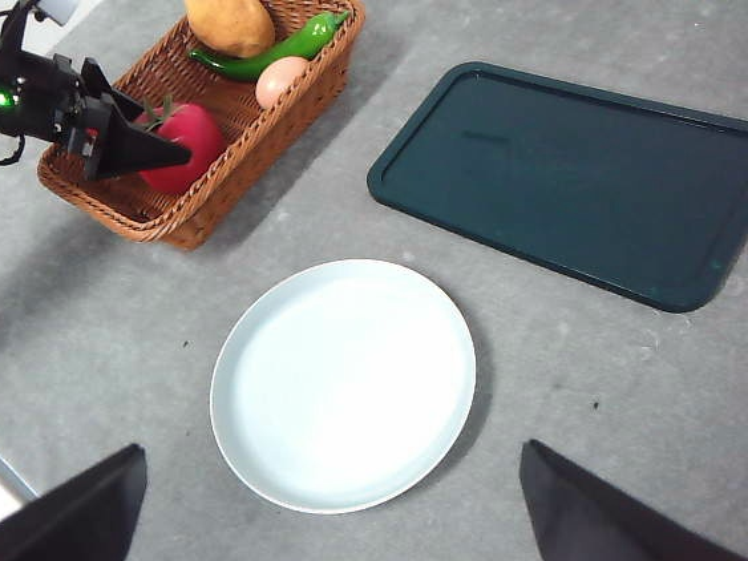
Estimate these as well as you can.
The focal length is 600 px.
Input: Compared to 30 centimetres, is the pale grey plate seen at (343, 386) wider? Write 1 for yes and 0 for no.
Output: 0
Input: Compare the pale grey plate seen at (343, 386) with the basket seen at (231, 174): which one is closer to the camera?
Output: I'd say the pale grey plate.
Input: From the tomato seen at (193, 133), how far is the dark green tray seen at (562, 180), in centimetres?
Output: 29.7 centimetres or so.
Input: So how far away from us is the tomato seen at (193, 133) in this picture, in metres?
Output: 0.501 metres, roughly.
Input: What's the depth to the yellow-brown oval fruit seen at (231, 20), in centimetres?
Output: Roughly 55.6 centimetres from the viewpoint.
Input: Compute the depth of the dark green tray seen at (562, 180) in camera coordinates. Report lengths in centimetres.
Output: Depth: 44.8 centimetres.
